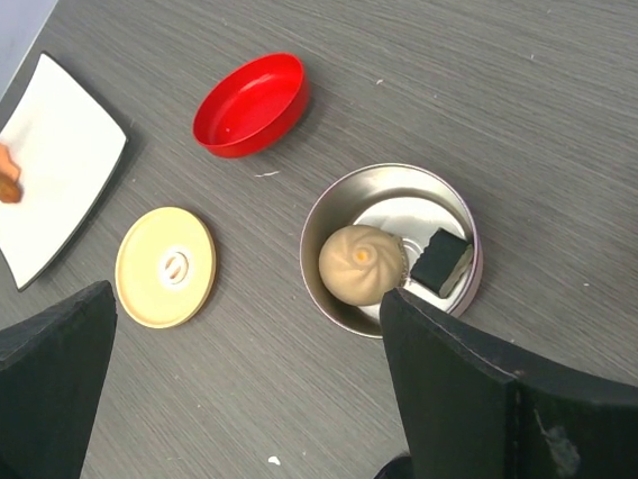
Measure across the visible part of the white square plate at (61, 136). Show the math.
Actual size ~ 21.2 cm
Edge pixels: (2, 252), (87, 94)
Size in pixels = sqrt((87 - 2)**2 + (252 - 94)**2) = 179 px
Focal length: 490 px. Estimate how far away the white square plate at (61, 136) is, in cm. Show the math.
Distance from the camera = focal length * actual size / size in pixels = 490 * 21.2 / 179 = 58.0 cm
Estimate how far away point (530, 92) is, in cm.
34.8
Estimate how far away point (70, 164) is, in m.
0.557
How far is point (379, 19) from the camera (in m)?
0.417
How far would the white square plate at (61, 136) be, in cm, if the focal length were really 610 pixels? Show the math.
Distance from the camera = focal length * actual size / size in pixels = 610 * 21.2 / 179 = 72.2 cm
